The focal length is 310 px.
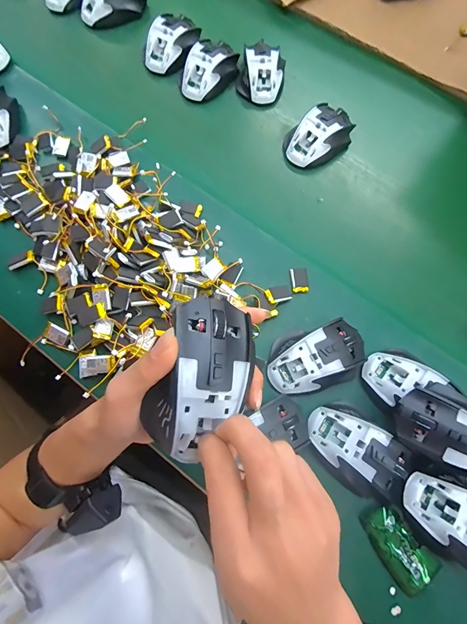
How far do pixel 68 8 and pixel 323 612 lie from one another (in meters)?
0.88

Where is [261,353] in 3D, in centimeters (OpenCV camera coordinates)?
(3.4, 5.1, 38.4)

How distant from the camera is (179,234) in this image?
1.330 feet

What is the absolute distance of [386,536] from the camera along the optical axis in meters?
0.33

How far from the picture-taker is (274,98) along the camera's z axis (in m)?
0.50

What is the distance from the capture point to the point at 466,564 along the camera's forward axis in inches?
12.52

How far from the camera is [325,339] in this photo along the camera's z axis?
356 mm

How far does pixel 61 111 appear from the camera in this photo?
1.628 feet

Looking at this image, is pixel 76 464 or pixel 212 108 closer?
pixel 76 464

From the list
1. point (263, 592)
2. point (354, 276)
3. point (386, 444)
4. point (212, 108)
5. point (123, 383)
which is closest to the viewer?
point (263, 592)

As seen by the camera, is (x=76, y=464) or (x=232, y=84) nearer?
(x=76, y=464)

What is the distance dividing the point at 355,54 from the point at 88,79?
503mm

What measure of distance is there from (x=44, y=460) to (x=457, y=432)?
0.39m

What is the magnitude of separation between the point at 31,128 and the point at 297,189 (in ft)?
1.37

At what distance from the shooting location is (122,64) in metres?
0.59

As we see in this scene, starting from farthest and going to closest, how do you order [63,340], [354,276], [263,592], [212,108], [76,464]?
[212,108] → [354,276] → [63,340] → [76,464] → [263,592]

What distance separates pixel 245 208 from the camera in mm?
456

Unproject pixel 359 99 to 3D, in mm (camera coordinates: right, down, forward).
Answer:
(206, -347, 515)

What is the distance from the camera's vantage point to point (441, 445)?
30.4 centimetres

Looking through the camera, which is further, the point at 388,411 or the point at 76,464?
the point at 388,411

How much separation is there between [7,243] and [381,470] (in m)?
0.54

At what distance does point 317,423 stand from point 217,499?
0.687 ft

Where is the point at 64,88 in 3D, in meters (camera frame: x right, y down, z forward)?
(-0.336, -0.443, 0.626)
